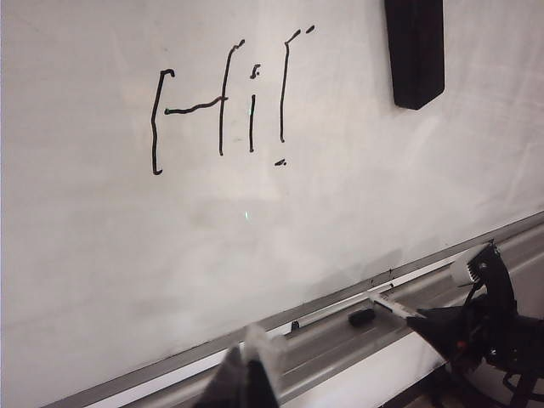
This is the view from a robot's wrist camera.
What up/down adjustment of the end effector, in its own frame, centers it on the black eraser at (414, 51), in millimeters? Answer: 29 mm up
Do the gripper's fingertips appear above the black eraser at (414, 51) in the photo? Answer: no
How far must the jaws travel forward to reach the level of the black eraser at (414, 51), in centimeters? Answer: 32.7 cm
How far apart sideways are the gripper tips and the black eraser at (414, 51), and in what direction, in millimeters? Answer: 133 mm to the right
